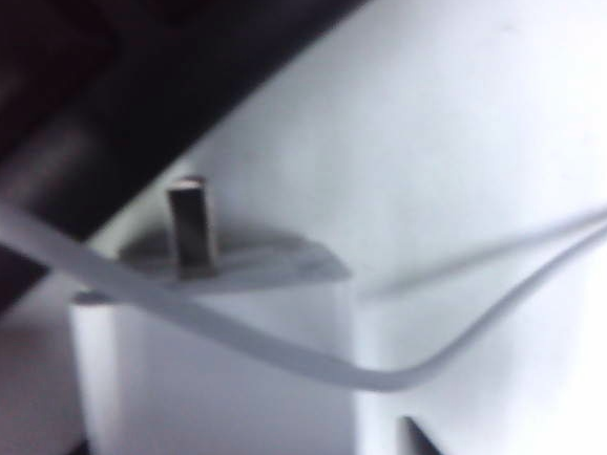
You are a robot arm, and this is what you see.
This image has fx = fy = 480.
Which is closest to the camera between point (119,76) and point (422,98)? Return JSON. Answer: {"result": "point (119,76)"}
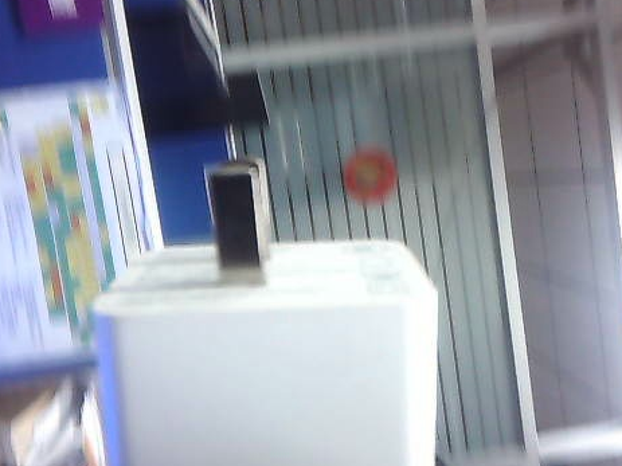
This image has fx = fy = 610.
Which is closest to the camera between the white charger block located at (268,390) and point (595,400)? Return JSON. Answer: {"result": "white charger block located at (268,390)"}
